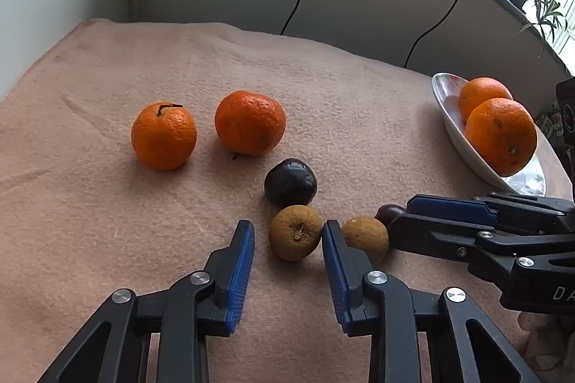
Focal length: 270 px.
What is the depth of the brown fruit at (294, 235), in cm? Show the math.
Physical size ≈ 2.5 cm
Edges: (291, 260), (299, 205)
Apparent size = √((299 - 291)² + (260 - 205)²) = 56 px
Depth = focal length × physical size / apparent size = 270 × 2.5 / 56 = 12.1 cm
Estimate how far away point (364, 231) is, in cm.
11.8
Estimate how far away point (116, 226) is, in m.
0.105
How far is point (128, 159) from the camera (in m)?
0.131
